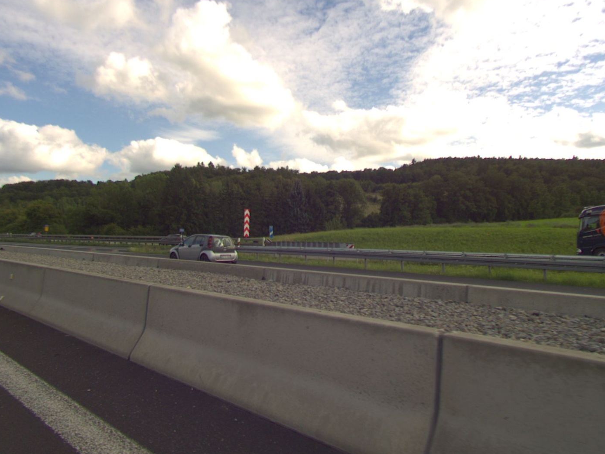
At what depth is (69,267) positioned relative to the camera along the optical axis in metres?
9.74

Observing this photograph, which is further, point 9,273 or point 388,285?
point 388,285

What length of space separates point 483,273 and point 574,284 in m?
3.19

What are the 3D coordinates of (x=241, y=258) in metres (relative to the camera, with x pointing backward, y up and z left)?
(-17.55, -1.23, 2.47)

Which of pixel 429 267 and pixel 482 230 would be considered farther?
pixel 482 230

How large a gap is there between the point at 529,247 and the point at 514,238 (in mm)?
2649

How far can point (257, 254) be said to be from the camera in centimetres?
1819

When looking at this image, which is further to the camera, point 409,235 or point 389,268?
point 409,235

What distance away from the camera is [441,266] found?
22.0 m

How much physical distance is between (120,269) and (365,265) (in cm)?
1419

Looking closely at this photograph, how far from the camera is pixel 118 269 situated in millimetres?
9346

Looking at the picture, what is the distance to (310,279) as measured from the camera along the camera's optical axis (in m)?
15.1

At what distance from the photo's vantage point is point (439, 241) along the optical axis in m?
46.5

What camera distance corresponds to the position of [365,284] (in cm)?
1370

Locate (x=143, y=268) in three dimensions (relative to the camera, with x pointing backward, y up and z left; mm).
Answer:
(-9949, -912, 3630)

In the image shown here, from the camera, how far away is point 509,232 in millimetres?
44622

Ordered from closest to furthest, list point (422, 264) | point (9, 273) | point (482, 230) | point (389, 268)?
point (9, 273) < point (389, 268) < point (422, 264) < point (482, 230)

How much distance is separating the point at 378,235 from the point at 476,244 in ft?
40.5

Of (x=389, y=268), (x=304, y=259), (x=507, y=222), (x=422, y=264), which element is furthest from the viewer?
(x=507, y=222)

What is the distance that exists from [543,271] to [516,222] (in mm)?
45038

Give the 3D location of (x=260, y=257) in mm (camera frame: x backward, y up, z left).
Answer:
(-18215, -1249, 1755)

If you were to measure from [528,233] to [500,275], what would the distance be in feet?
99.0

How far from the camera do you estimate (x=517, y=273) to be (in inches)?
653
